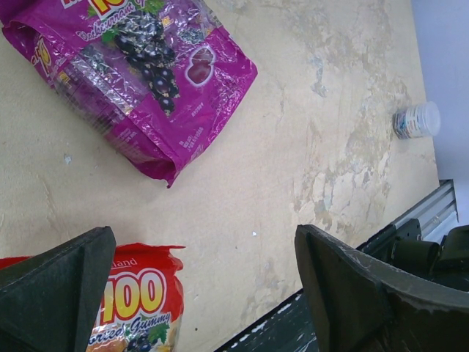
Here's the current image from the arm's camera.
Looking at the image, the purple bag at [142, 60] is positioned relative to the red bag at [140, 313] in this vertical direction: up.
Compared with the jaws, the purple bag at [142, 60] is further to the left in the image.
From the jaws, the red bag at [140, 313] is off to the left as seen in the photo.
